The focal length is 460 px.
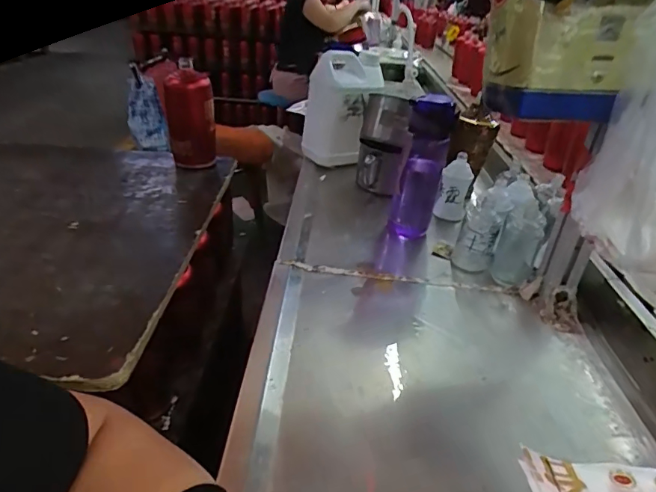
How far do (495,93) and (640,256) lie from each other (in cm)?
23.2

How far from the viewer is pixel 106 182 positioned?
2.560 ft

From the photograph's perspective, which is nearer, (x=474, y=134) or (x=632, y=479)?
(x=632, y=479)

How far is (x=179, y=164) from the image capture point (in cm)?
82.7

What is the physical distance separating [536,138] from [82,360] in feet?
3.665

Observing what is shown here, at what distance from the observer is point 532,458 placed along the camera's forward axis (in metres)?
0.330

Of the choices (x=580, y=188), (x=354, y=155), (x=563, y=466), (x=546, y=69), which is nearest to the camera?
(x=563, y=466)

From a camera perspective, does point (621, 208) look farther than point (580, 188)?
No

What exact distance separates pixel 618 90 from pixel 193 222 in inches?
21.30

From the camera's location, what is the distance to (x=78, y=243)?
0.618 metres

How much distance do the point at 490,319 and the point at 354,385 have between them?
25.1 cm

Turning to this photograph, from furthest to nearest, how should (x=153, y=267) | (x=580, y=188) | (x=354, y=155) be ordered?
(x=354, y=155), (x=153, y=267), (x=580, y=188)

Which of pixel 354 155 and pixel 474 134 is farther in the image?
pixel 354 155

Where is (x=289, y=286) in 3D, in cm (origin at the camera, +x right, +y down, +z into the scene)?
(-5.0, 5.2, 59.8)

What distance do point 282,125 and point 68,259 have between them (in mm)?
1538

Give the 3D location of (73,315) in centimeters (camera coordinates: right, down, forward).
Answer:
(-27.6, 7.6, 49.5)

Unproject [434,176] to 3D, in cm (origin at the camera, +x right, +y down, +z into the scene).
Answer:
(17.0, -11.0, 72.5)

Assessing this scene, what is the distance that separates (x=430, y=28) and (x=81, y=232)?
7.501 ft

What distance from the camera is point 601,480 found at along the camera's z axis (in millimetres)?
332

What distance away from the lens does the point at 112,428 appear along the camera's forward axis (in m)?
0.281

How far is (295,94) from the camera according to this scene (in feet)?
6.188

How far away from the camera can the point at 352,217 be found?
0.872 m

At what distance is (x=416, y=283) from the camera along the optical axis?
0.660 m
